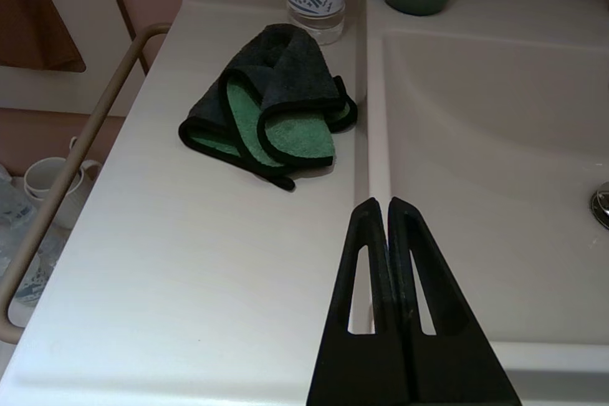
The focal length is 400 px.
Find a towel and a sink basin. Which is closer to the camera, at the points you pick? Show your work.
Towel: at (260, 123), depth ≈ 33.3 cm
Sink basin: at (526, 122), depth ≈ 47.0 cm
Compare the depths: 33.3 < 47.0
Answer: towel
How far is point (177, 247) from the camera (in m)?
0.306
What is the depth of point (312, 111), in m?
0.363
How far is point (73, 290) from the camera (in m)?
0.279
